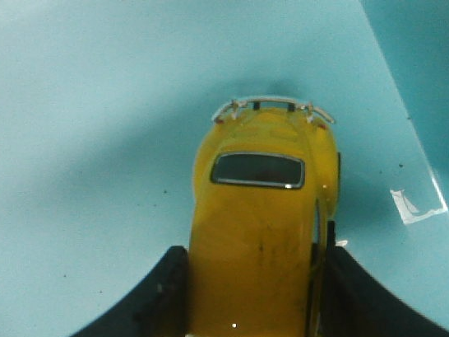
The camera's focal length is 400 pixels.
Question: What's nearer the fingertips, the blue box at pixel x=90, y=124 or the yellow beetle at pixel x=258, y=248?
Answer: yellow beetle

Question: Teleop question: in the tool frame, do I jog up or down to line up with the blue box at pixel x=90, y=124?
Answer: up

